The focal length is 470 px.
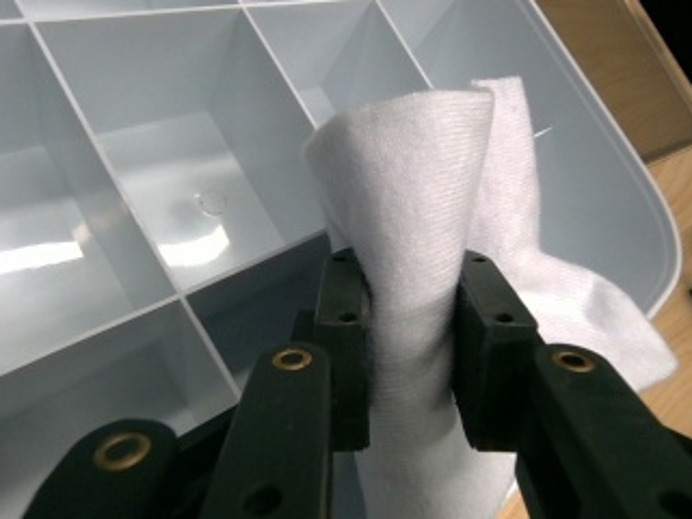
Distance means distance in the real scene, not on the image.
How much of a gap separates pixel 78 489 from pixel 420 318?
5.8cm

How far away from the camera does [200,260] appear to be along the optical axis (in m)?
0.227

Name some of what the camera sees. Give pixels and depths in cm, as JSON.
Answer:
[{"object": "white cloth", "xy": [420, 247], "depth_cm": 8.6}]

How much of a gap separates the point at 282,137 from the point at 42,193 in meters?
0.107

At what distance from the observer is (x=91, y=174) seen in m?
0.172

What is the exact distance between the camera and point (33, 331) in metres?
0.187

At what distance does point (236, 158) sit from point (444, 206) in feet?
0.626

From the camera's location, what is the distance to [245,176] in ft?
0.835

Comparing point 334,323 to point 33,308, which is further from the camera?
point 33,308

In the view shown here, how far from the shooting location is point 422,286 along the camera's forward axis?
0.285 ft

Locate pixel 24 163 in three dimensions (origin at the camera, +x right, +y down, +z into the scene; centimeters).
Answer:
(-14.0, -4.2, 20.7)

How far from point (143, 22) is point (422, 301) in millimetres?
168

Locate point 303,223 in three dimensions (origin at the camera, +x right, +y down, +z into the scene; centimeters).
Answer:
(-2.1, -1.8, 23.4)

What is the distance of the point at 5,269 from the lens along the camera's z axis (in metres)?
0.191

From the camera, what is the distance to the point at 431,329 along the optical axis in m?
0.089

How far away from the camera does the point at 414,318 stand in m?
0.088
